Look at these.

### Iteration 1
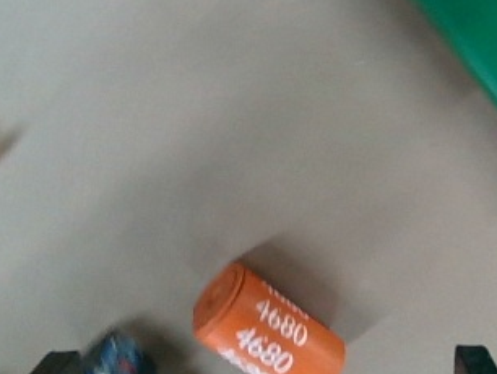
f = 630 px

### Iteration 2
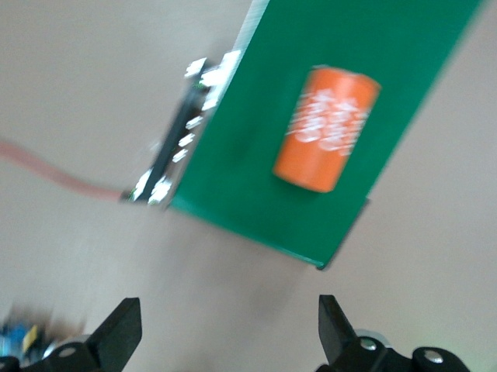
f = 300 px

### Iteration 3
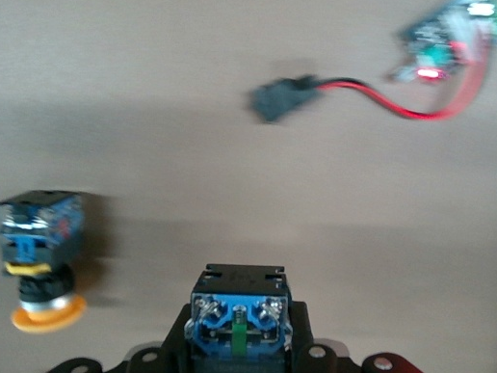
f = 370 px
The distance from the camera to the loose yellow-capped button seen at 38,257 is 21.3 centimetres.
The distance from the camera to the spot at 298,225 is 23.6 centimetres.
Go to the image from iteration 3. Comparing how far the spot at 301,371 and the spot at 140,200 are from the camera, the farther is the spot at 140,200.
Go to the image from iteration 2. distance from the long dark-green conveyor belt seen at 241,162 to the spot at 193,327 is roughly 23.2 centimetres
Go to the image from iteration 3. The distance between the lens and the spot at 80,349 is 26.6 centimetres.
